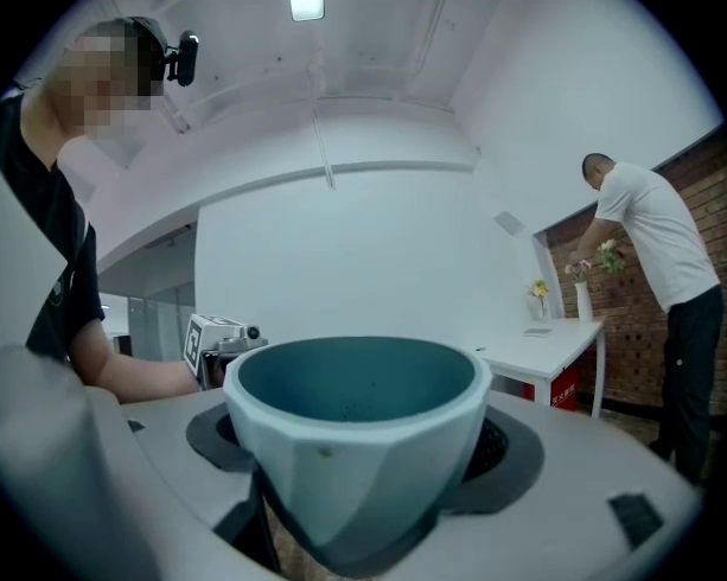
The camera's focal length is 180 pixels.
Guess how far the point at (x=495, y=235) is from the lens. No need to be exact.

47 inches from the camera.

Tell me the distance from the viewpoint to the point at (x=242, y=242). No need to be exact.

About 40 inches from the camera.

Along the viewing direction, how far away is the point at (x=393, y=325)? No need to be exact.

Depth: 40 inches.

Where along the depth axis is the point at (x=401, y=216), counting from the camera? No need to be exact.

Looks like 45 inches.

Tell me if the point at (x=263, y=241) is beyond 30 inches from the camera.

yep

